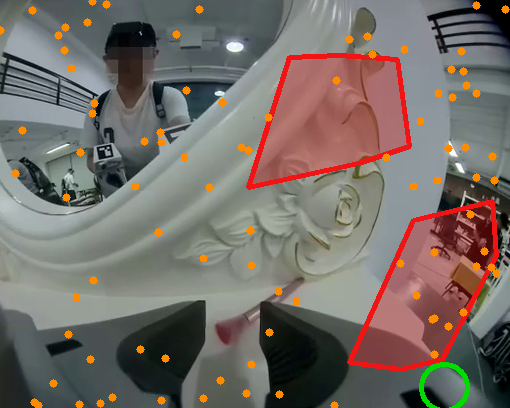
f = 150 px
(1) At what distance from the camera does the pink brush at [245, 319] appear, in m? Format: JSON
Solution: {"result_m": 0.103}
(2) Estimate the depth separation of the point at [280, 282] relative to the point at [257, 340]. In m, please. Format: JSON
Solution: {"result_m": 0.051}
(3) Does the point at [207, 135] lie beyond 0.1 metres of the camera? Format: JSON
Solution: {"result": false}
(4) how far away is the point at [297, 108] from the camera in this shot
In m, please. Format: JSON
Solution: {"result_m": 0.094}
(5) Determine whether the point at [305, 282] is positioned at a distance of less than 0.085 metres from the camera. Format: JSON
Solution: {"result": false}
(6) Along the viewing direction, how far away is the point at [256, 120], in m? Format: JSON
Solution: {"result_m": 0.091}
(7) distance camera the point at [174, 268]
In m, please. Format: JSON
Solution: {"result_m": 0.102}
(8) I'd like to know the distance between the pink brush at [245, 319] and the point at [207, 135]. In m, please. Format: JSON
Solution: {"result_m": 0.143}
